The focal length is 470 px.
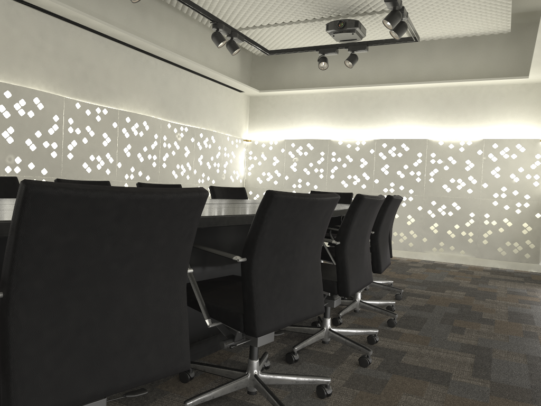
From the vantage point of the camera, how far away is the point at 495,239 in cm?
506

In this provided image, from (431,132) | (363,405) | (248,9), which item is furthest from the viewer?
(431,132)

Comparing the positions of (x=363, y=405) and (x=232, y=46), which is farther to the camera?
(x=232, y=46)

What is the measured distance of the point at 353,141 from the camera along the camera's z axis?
578 centimetres

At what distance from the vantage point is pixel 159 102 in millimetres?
4878

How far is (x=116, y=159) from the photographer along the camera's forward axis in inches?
170

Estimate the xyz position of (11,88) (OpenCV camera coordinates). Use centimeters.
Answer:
(-185, -82, 335)

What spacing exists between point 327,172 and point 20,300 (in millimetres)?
5217

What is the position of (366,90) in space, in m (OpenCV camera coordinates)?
(1.18, -1.39, 5.77)

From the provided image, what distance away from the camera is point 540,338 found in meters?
2.60

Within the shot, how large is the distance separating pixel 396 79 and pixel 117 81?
3.24 metres

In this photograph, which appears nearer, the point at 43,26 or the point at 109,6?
the point at 43,26

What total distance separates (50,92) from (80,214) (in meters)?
3.29

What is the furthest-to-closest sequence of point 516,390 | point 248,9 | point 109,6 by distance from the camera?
point 248,9 → point 109,6 → point 516,390

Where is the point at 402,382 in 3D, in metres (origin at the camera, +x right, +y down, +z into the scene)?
(0.54, 0.73, 1.90)

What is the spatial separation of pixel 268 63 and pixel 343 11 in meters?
2.05

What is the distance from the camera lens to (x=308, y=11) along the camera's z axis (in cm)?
459

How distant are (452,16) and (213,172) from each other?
3.10 m

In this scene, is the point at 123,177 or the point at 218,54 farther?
the point at 218,54

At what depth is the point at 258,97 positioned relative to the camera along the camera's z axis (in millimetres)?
6503

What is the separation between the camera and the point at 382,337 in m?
2.49

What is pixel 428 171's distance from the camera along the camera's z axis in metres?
5.37

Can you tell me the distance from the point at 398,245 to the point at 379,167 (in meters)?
0.95
